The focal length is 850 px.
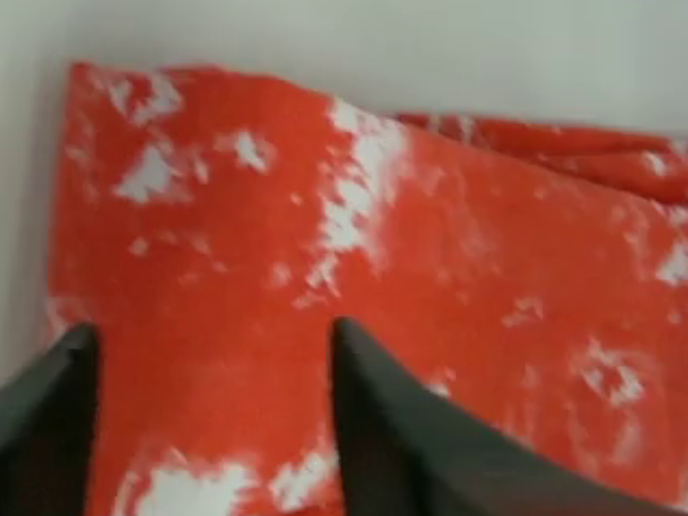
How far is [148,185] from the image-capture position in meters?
0.326

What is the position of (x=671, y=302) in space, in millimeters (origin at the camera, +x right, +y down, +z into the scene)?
(169, 23, 475)

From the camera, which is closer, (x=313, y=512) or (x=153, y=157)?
(x=153, y=157)

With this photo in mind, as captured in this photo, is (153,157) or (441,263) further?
(441,263)

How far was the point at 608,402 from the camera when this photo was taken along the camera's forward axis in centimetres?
45.1

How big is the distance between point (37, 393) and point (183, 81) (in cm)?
24.9

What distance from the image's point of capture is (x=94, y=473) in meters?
0.322

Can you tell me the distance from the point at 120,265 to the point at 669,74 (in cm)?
34.1

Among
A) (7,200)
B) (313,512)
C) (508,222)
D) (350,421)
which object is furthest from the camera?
(508,222)

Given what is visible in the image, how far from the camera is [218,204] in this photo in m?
0.333

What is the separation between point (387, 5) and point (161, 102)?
139mm

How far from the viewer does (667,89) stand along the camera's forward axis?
504mm

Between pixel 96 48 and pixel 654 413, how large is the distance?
33.1 centimetres

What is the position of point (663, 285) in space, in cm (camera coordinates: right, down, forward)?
(16.4, 1.4, 47.2)

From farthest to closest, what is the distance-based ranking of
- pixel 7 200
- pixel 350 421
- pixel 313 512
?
pixel 313 512 > pixel 7 200 > pixel 350 421

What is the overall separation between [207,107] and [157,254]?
0.203 feet

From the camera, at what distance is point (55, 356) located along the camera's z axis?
12.0 centimetres

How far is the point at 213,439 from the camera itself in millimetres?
342

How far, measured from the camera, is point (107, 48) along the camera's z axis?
1.132 feet

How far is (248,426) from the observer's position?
1.143 feet

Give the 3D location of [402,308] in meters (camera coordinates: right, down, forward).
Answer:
(0.024, 0.022, 0.385)

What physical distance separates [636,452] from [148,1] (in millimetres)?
324
